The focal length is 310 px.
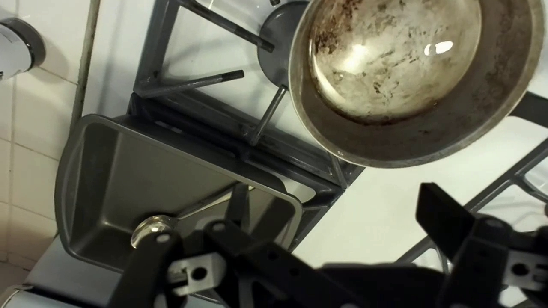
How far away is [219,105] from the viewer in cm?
35.6

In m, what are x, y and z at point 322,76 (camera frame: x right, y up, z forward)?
(0.039, 0.067, 0.266)

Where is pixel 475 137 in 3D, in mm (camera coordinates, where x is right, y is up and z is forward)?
(147, 13, 231)

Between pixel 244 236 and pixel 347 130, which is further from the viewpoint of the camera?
pixel 347 130

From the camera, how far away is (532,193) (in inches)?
13.44

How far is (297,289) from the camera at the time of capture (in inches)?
3.06

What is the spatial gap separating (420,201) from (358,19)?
0.493 feet

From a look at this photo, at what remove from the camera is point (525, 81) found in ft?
0.67

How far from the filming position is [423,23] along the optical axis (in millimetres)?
238

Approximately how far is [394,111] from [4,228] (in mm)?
547

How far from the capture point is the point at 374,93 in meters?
0.27

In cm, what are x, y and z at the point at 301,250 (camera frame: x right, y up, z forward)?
(3.7, -14.0, 46.1)

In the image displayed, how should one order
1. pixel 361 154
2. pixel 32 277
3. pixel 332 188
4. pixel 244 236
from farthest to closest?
1. pixel 32 277
2. pixel 332 188
3. pixel 361 154
4. pixel 244 236

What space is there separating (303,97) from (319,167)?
0.458 ft

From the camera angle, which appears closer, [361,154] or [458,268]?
[458,268]

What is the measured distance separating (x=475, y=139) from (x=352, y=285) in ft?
0.67

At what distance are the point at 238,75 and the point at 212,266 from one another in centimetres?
21.4

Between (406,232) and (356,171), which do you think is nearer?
(356,171)

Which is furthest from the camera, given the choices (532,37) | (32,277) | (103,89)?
(32,277)

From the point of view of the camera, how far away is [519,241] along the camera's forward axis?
0.367ft

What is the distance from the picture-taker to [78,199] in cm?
32.7

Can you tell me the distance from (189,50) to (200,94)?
50mm

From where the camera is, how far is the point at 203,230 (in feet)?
0.37
